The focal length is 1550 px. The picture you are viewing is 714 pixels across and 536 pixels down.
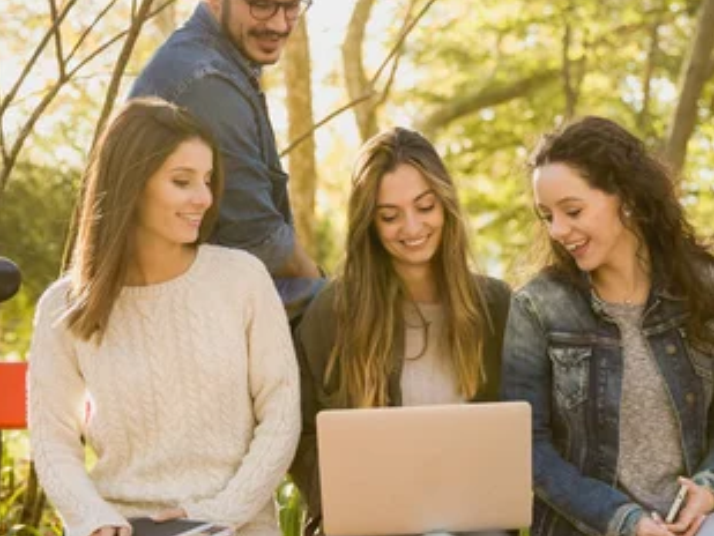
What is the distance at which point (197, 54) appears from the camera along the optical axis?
12.1 feet

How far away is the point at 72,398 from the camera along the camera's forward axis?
3.35m

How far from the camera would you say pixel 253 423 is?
3.37 m

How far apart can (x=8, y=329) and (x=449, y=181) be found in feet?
36.7

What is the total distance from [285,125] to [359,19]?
113cm

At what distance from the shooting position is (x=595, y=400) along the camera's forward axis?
10.8 feet

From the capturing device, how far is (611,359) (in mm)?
3311

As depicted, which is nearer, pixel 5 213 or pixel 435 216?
pixel 435 216

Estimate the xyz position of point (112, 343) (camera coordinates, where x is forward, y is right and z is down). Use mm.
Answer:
(3309, -517, 159)

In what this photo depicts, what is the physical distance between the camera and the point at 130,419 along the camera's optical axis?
10.8 feet

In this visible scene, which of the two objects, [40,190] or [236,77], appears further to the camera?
[40,190]

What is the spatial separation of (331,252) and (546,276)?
73.4 feet

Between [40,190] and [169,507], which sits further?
[40,190]

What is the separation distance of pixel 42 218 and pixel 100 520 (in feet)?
29.2

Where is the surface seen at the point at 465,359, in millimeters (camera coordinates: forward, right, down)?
(3392, 238, 200)

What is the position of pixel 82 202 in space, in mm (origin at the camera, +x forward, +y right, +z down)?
(3422, -597, -143)

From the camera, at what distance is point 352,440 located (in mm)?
3041

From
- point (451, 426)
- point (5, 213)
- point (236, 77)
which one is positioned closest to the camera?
point (451, 426)

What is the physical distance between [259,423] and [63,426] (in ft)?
1.35

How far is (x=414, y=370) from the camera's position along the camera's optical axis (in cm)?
344

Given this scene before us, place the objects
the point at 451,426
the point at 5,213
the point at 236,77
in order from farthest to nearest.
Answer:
the point at 5,213 → the point at 236,77 → the point at 451,426

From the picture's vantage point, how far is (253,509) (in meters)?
3.20

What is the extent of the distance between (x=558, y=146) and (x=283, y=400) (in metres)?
0.82
